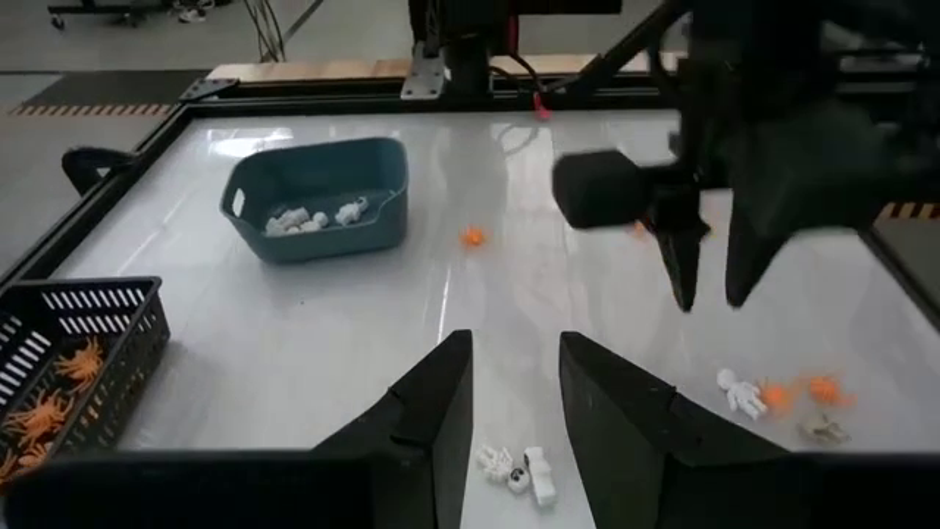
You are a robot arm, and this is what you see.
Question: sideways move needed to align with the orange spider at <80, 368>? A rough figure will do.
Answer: Left: 29 cm

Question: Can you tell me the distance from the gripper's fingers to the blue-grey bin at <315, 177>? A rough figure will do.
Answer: 41 cm

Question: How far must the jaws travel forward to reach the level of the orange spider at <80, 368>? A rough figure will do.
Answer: 19 cm

